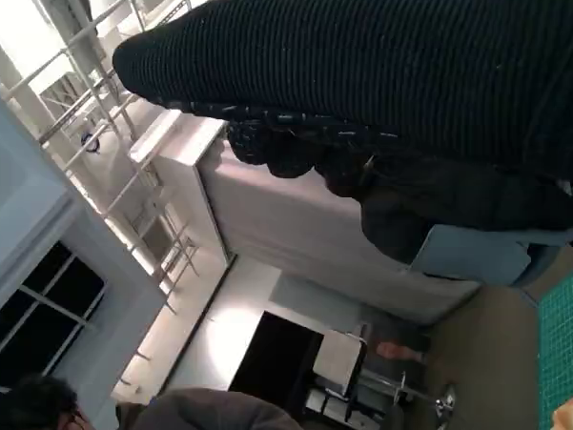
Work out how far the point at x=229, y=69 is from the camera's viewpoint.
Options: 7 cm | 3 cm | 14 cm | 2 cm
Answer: 7 cm
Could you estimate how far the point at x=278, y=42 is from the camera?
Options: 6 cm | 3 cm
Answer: 6 cm
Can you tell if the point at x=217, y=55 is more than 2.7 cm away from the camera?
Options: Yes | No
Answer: Yes
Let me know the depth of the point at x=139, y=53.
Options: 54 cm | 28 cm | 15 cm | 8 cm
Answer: 8 cm
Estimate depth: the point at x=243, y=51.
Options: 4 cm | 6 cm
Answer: 6 cm
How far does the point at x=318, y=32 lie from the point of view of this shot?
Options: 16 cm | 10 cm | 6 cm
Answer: 6 cm
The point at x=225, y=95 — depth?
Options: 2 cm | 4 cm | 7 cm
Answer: 7 cm
